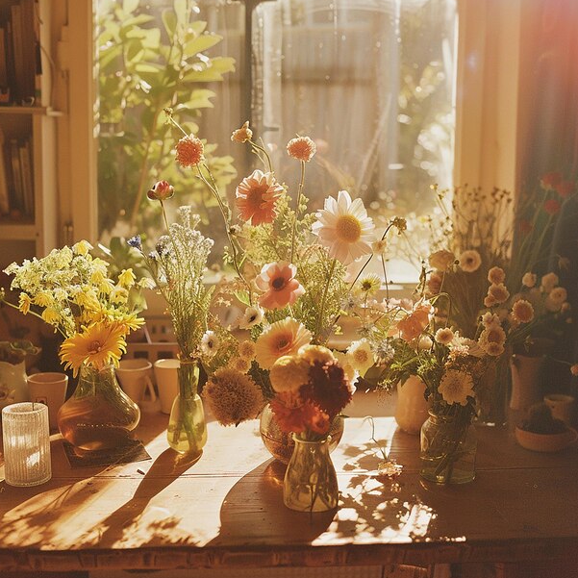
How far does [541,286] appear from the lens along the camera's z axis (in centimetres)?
192

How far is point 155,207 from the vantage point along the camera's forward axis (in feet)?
7.82

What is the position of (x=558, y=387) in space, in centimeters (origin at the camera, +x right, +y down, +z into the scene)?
(68, 25, 202)

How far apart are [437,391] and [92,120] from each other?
1285 mm

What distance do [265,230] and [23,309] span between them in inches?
20.4

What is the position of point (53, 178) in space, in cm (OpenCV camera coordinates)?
(-66, -31, 224)

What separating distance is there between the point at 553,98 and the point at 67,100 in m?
1.32

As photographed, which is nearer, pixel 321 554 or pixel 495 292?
pixel 321 554

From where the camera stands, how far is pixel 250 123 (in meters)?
2.34

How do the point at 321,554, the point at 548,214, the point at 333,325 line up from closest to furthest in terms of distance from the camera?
the point at 321,554
the point at 333,325
the point at 548,214

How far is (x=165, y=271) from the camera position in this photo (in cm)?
169

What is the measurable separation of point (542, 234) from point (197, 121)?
1.03 meters

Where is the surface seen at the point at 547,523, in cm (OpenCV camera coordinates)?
(48, 43, 148)

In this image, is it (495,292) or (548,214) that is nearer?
(495,292)

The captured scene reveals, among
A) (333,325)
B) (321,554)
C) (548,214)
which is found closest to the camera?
(321,554)

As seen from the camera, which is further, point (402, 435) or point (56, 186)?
point (56, 186)

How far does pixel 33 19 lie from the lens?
2070mm

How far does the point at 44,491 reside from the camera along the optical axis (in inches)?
61.7

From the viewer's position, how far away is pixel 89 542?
1.37m

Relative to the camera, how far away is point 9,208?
7.07 feet

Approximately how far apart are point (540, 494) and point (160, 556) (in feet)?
2.49

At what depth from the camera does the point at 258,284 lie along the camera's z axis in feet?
4.78

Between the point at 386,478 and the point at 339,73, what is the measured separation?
1220mm
